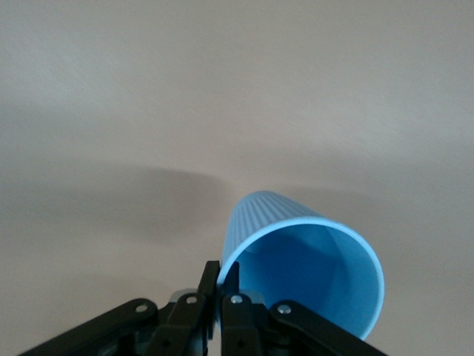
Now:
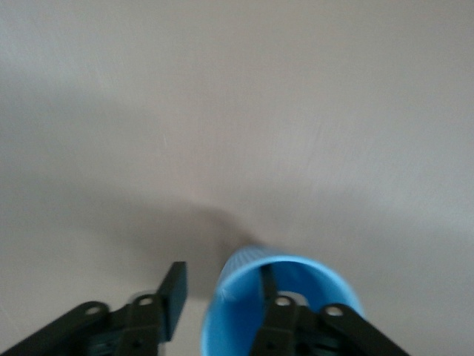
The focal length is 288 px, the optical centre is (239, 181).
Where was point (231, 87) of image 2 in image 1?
[343, 106]
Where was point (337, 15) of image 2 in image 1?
[409, 41]
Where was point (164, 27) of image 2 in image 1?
[296, 76]
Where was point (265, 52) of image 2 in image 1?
[363, 78]
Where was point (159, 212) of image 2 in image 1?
[306, 199]
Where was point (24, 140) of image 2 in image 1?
[216, 170]
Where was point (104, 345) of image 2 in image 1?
on the gripper
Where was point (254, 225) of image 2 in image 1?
[368, 196]
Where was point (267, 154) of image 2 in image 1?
[372, 146]
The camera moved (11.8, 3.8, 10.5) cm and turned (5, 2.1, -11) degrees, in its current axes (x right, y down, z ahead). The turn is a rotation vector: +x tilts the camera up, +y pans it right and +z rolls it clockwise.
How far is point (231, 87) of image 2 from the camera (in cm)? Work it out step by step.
Match in image 1: (343, 106)
Lens distortion: small
Without the rotation = (343, 106) rotated by (-5, -2.1, 11) degrees = (339, 152)
Disparity in x = 339 − 231 = 108 px
Pixels from centre = 339 − 239 = 100 px
Depth = (focal length × move right − pixels from centre × move ahead) ÷ disparity = (288 × 11.8 − 100 × 10.5) ÷ 108 = (3398.4 − 1050) ÷ 108 = 2348.4 ÷ 108 = 21.7 cm
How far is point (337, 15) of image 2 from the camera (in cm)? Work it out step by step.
Match in image 1: (409, 41)
Lens distortion: small
Without the rotation = (409, 41) rotated by (-5, -2.1, 11) degrees = (410, 105)
Disparity in y = 105 − 15 = 90 px
Pixels from centre = 105 − 181 = -76 px
Depth = (focal length × move down − pixels from centre × move ahead) ÷ disparity = (288 × 3.8 − (-76) × 10.5) ÷ 90 = (1094.4 − (-798)) ÷ 90 = 1892.4 ÷ 90 = 21.0 cm
